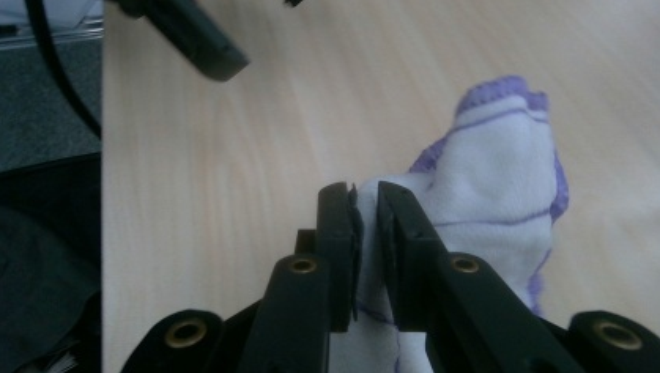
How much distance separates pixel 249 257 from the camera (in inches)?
6.55

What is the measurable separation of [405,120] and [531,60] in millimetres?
122

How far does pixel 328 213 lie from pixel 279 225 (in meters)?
0.094

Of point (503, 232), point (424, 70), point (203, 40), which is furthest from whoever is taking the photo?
point (424, 70)

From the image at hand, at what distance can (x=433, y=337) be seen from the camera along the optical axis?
0.068m

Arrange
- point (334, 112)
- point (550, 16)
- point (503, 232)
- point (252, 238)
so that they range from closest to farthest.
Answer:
1. point (503, 232)
2. point (252, 238)
3. point (334, 112)
4. point (550, 16)

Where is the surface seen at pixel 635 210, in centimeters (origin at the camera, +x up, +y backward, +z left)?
(-1.4, -20.3, -18.3)

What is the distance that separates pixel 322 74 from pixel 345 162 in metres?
0.067

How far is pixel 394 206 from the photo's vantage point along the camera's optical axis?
3.46 inches

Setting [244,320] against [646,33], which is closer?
[244,320]

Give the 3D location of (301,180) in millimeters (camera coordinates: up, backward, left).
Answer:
(3, -188, 16)

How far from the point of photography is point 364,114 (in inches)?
8.40

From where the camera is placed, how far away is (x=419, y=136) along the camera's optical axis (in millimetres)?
211

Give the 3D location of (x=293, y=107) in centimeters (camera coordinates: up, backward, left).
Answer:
(4.8, -21.0, 2.2)

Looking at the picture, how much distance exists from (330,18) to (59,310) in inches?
10.65

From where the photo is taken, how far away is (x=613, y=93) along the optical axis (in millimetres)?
247

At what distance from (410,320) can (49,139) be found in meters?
1.121

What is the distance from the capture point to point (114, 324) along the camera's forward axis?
0.481 feet

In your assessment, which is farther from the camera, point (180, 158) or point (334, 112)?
point (334, 112)

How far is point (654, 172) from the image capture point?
21.8 centimetres

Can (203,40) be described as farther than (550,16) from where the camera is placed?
No

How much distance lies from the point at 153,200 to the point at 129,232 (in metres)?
0.019

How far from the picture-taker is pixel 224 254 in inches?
6.52
